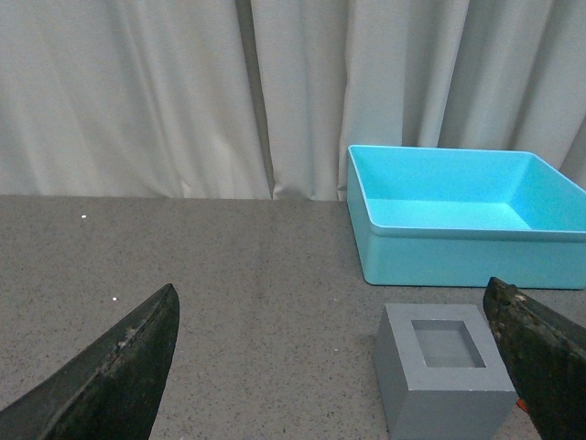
how far ahead of the gripper tips is the square-recess cube along its axis
1) 39.6 cm
2) 20.0 cm
3) 10.1 cm
4) 78.3 cm
Answer: 3) 10.1 cm
In the image from the wrist camera, what shift lines the gripper up on the square-recess cube?
1) left 10.5 cm / down 17.9 cm
2) right 10.5 cm / up 17.9 cm
3) right 10.5 cm / down 17.9 cm
4) left 10.5 cm / up 17.9 cm
Answer: 3) right 10.5 cm / down 17.9 cm
